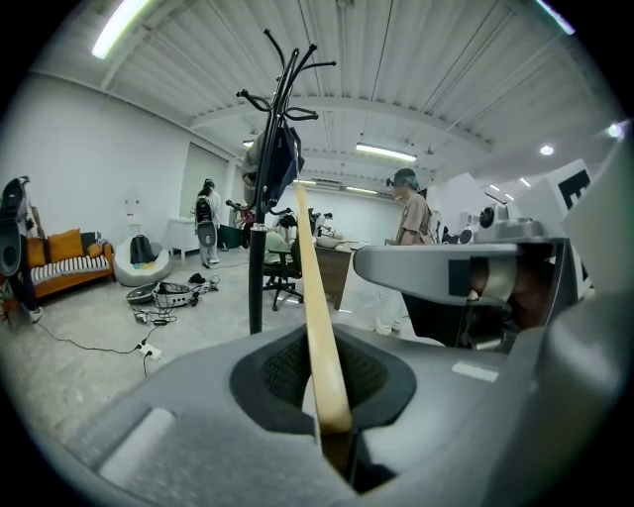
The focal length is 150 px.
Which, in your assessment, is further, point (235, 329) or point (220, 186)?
point (220, 186)

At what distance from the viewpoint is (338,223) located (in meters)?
5.031

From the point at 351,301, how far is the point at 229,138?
177.94 inches

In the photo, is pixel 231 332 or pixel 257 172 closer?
pixel 257 172

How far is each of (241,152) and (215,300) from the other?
429.1cm

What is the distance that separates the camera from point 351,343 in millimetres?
77

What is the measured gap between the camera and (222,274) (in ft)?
7.550

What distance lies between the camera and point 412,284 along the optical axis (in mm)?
80

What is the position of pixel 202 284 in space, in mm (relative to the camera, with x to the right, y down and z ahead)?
(-1565, 458, 1722)

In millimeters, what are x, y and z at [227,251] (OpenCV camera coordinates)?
(-2451, -3, 3711)

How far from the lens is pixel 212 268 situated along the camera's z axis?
243.8 centimetres

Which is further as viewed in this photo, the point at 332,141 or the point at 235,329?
the point at 332,141

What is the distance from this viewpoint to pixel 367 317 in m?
1.792

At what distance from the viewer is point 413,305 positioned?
100 millimetres

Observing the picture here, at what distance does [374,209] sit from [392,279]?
5333 mm

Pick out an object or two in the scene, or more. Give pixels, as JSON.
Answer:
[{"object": "clothes hanger", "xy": [318, 296]}]

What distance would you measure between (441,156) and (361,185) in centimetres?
257.5

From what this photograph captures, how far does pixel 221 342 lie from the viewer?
3.326ft
